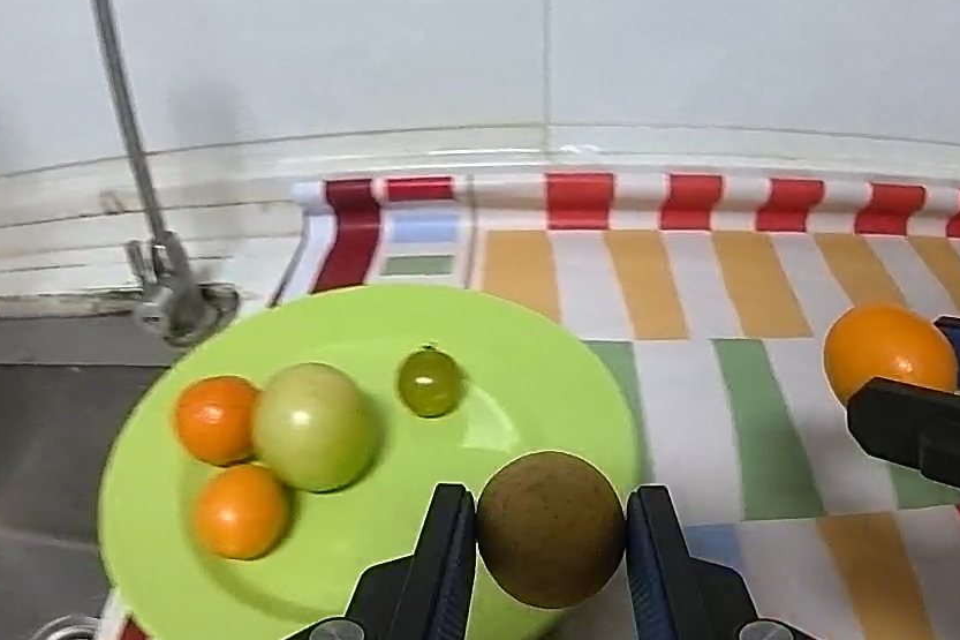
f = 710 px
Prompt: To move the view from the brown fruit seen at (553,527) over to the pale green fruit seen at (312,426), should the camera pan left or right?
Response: left

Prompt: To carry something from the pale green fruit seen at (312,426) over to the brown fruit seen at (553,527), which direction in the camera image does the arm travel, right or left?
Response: right

